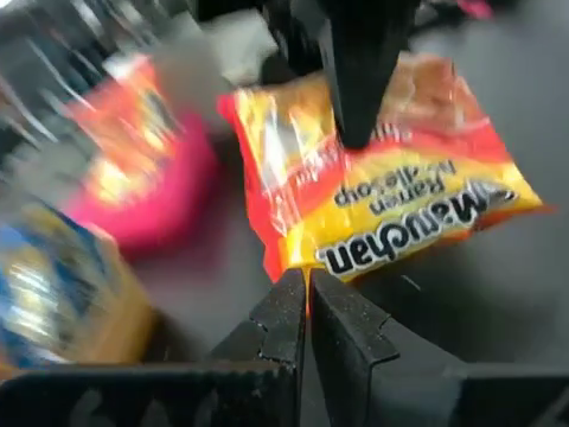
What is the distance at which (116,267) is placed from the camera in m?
0.286

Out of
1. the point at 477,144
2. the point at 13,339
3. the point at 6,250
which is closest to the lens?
the point at 477,144

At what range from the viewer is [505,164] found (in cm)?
16.7

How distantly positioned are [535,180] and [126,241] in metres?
0.358

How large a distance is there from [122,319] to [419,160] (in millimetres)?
233

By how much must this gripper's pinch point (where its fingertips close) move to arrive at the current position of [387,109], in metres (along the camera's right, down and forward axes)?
(0.043, -0.070, 0.076)

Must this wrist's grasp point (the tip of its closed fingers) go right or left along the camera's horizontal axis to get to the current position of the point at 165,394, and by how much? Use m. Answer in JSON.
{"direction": "left", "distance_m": 0.017}

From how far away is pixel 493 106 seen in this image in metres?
0.336

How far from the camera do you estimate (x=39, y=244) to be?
0.873ft

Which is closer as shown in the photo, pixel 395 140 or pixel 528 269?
pixel 395 140

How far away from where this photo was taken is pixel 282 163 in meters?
0.183

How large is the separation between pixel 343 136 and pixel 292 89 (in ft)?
0.142

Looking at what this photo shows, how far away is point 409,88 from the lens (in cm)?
19.0

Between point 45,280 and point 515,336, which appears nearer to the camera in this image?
point 515,336

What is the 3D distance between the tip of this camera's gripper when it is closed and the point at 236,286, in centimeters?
20.0

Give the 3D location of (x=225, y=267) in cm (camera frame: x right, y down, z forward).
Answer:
(-5.0, 4.6, 32.4)

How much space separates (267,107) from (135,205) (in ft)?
0.701

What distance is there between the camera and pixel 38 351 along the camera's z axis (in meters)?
0.231

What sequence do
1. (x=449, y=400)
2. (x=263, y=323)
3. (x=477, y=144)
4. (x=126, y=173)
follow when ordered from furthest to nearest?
(x=126, y=173), (x=477, y=144), (x=263, y=323), (x=449, y=400)

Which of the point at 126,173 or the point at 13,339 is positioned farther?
the point at 126,173

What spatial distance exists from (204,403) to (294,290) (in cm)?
5.4

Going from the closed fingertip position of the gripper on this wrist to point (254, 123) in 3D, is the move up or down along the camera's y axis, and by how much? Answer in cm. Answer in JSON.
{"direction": "up", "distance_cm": 6.6}

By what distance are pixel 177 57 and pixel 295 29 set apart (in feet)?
0.957

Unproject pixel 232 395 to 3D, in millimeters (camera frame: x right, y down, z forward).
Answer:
(-5, 17, 35)

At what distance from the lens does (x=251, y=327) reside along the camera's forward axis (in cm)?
6.9

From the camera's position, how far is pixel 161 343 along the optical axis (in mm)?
288

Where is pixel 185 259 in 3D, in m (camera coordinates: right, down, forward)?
(-0.093, 0.043, 0.358)
